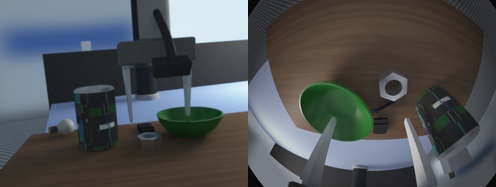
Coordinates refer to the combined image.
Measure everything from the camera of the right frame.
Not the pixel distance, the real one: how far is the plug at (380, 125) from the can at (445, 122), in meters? about 0.122 m
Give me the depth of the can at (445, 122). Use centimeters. about 7.9 cm
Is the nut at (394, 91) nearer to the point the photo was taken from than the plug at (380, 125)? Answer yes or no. yes
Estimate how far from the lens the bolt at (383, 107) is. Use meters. about 0.155 m
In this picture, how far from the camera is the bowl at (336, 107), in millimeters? about 161 mm
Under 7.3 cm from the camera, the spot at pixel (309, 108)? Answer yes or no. no
